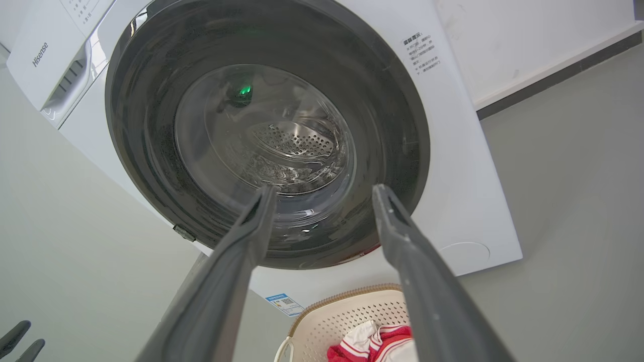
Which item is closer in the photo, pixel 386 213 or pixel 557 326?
pixel 386 213

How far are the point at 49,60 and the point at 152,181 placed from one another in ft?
0.765

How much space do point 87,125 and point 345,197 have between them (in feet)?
1.497

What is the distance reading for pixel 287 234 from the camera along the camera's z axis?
19.32 inches

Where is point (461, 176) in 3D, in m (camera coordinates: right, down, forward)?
(0.225, -0.001, 0.393)

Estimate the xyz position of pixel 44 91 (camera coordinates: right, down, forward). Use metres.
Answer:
(-0.454, -0.141, 0.386)

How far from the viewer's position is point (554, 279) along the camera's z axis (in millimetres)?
463

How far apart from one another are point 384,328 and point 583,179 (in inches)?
22.83

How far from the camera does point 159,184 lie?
44.2 centimetres

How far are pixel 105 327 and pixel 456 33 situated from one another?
5.910ft

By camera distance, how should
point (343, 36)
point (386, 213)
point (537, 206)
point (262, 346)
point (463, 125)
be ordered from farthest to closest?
point (262, 346), point (537, 206), point (463, 125), point (343, 36), point (386, 213)

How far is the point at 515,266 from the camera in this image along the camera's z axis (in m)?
0.522

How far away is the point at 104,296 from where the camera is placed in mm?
1070

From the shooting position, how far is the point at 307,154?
0.460 metres

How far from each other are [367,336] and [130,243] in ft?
3.709

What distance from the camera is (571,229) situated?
505 mm

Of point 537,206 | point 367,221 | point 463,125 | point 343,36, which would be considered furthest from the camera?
point 537,206

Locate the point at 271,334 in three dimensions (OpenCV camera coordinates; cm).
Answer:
(-15.5, 49.8, 77.6)

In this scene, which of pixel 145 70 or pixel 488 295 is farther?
pixel 488 295

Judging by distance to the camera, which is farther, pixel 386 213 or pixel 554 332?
pixel 554 332

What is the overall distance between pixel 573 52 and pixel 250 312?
1.392 metres

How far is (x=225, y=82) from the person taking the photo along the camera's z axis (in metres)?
0.358

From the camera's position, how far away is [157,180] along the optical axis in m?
0.437
